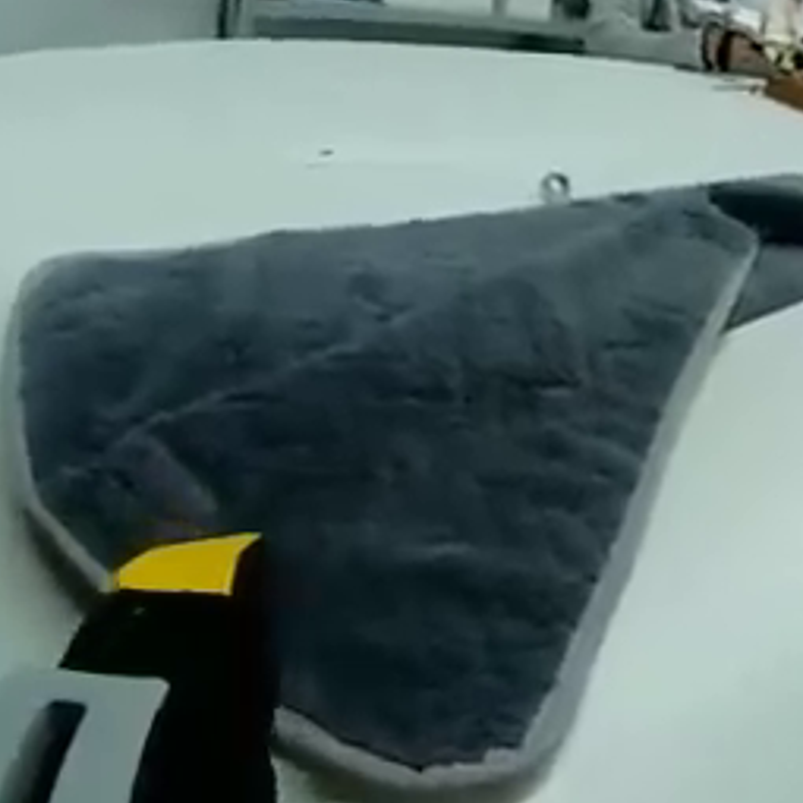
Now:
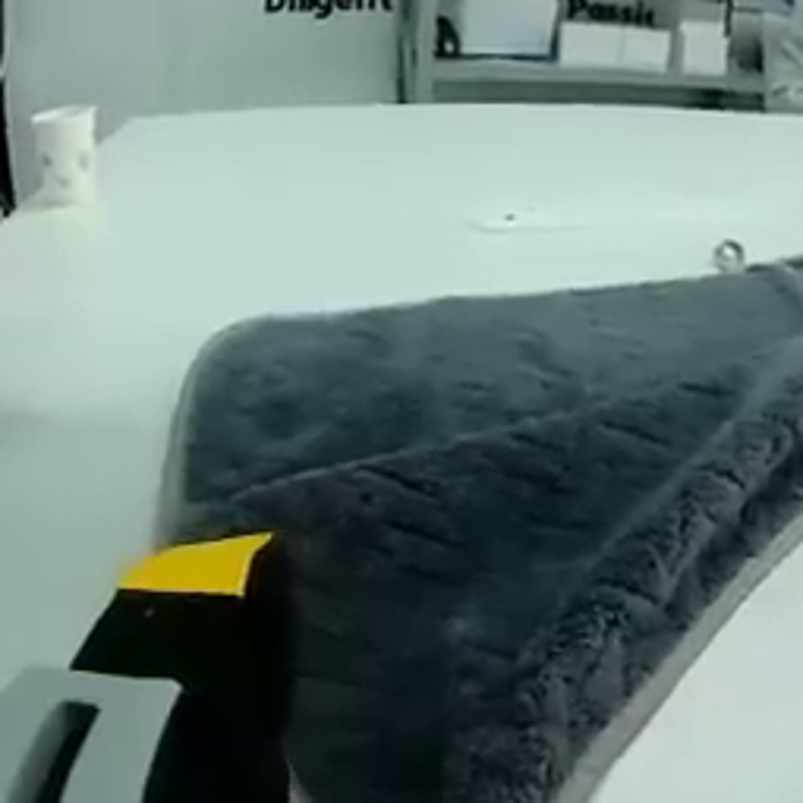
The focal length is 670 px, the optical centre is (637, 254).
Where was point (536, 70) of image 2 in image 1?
[359, 9]
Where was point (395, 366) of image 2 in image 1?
[227, 310]
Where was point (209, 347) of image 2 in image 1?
[29, 287]
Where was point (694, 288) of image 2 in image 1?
[521, 219]
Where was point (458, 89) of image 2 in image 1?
[279, 27]
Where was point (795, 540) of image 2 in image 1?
[648, 473]
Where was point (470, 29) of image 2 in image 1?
out of view
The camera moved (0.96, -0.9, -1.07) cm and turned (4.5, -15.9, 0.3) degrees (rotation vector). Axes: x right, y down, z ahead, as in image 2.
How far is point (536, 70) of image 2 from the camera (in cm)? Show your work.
Same point in image 1: (359, 9)
Lens distortion: too large to triangulate
Depth by eye ≈ 228.6 cm
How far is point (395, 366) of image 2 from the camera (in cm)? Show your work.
Same point in image 1: (227, 310)
Lens distortion: too large to triangulate
Depth by eye ≈ 29.9 cm
